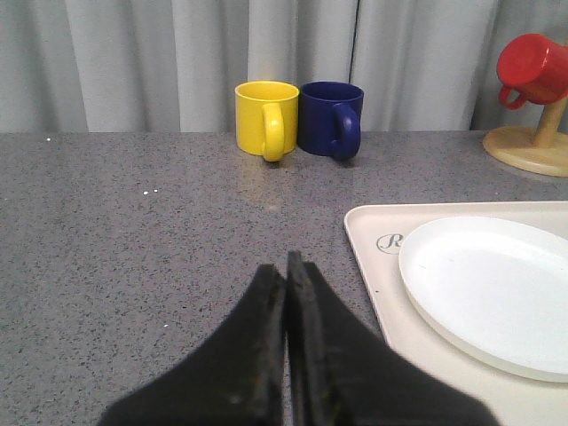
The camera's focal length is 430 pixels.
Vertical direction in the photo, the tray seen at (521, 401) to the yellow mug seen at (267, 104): up.
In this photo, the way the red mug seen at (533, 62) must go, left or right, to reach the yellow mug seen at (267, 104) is left.
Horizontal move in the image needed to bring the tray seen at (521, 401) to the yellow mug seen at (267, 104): left.
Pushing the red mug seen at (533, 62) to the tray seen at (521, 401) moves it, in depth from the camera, closer
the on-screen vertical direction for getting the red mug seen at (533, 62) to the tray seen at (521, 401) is down
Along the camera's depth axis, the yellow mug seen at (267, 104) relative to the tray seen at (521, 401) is farther.
